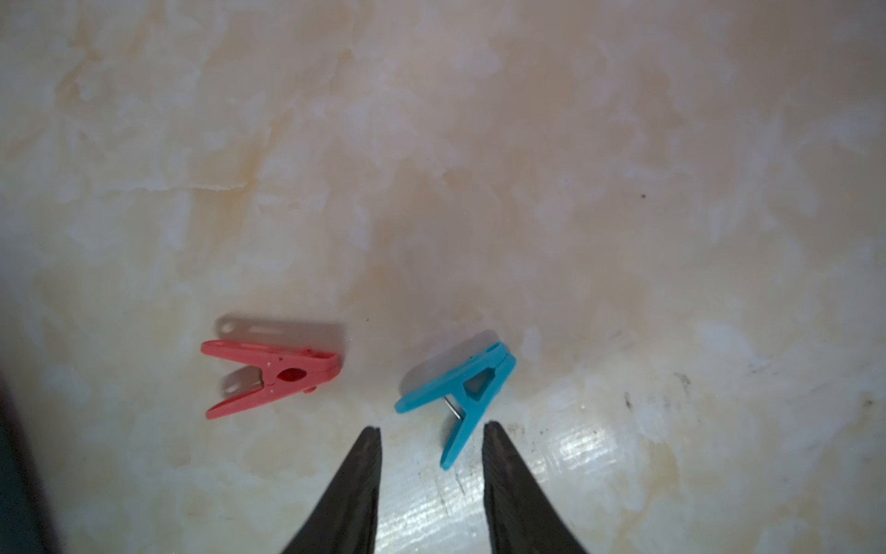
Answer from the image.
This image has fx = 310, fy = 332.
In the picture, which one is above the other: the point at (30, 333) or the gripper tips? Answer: The point at (30, 333).
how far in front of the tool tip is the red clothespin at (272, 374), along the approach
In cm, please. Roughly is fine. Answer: 3 cm.
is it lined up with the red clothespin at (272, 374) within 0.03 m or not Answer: No.
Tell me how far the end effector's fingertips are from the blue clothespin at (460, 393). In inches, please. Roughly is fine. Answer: 1 in.
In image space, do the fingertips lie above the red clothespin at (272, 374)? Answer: No.
